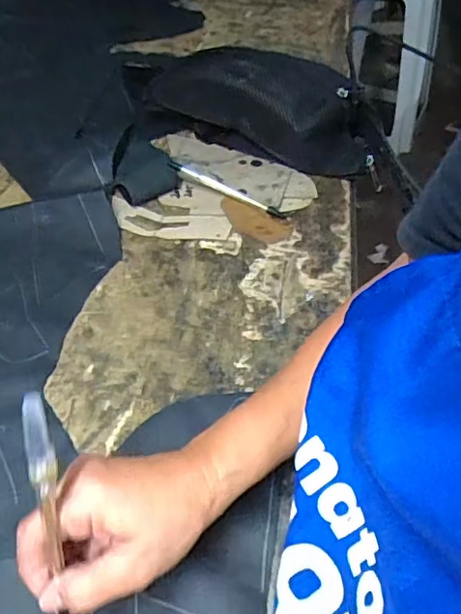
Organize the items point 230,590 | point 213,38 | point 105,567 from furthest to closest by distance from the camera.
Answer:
point 213,38
point 230,590
point 105,567

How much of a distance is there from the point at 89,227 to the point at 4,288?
96 millimetres

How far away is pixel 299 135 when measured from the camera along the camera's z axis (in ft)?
1.90

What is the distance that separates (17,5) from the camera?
793 mm

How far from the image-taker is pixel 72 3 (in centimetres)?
87.9

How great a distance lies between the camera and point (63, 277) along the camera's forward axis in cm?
51.0

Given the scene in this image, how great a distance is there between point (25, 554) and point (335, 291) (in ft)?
1.05

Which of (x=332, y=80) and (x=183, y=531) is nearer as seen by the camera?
(x=183, y=531)

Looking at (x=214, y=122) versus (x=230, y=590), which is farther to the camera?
(x=214, y=122)

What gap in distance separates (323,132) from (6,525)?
1.531 ft

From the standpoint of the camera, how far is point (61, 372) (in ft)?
1.47

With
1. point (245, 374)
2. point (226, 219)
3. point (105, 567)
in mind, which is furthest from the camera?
point (226, 219)

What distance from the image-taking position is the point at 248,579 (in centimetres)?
35.3

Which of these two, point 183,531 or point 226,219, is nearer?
point 183,531

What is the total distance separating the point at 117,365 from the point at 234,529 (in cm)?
15.8

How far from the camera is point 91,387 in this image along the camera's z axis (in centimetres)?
44.0

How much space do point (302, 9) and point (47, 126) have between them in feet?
1.63

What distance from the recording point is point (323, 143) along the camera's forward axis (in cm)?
59.5

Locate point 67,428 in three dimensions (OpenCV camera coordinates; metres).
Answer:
(-0.121, 0.089, 0.420)

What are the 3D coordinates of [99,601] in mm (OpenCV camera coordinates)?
(-66, 147, 294)

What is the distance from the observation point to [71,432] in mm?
418

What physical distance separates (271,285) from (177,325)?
0.314 feet

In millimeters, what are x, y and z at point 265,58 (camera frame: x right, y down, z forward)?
(39, -279, 585)
